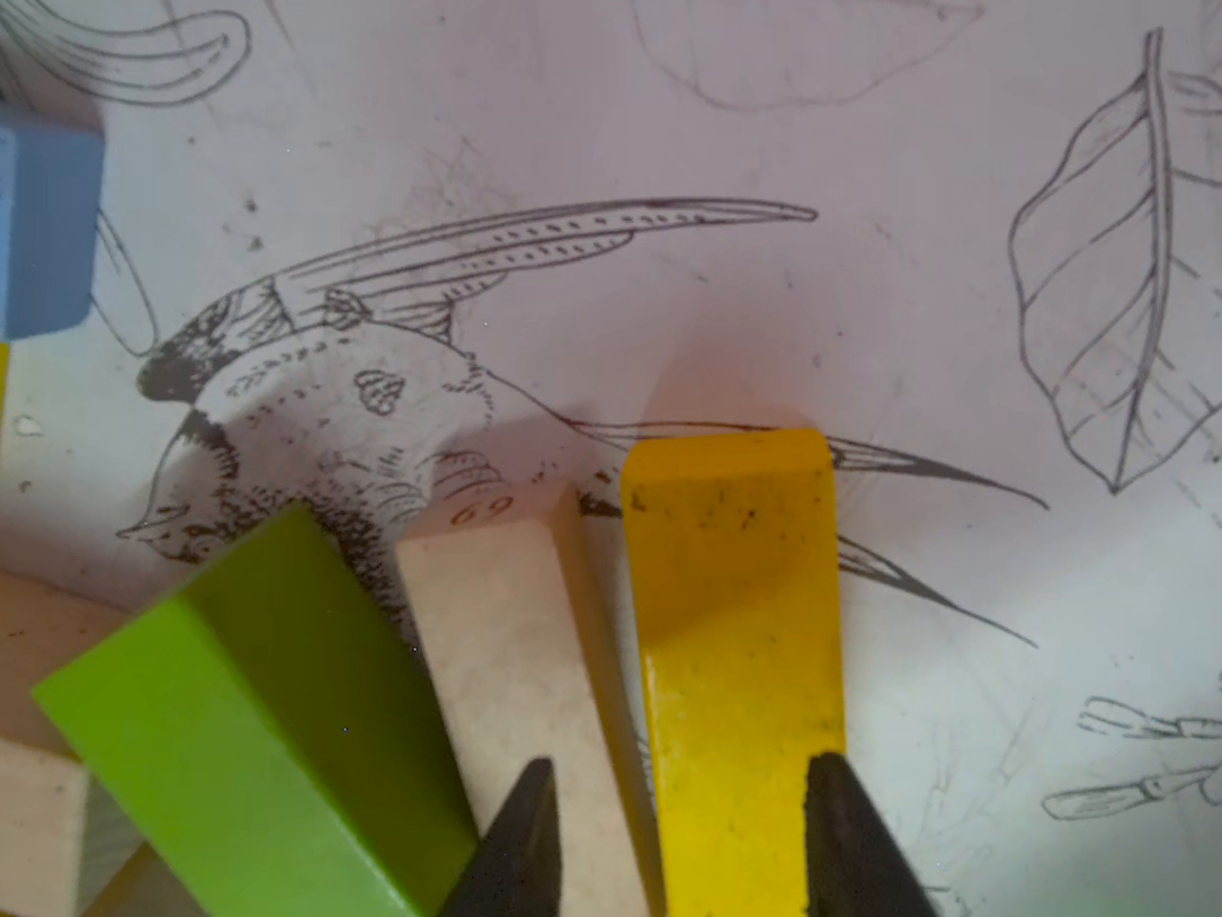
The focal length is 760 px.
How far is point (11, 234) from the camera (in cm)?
10.4
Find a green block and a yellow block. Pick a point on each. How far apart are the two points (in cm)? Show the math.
Green block: at (246, 710), depth ≈ 10.2 cm
Yellow block: at (727, 499), depth ≈ 10.4 cm
Gap across the image ≈ 7.0 cm
Depth gap = 10.4 - 10.2 = 0.2 cm
Straight-line distance = √(gap across the image² + depth gap²) = √(7.0² + 0.2²) = 7.0 cm
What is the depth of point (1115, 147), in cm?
10.5
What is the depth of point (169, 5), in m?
0.110
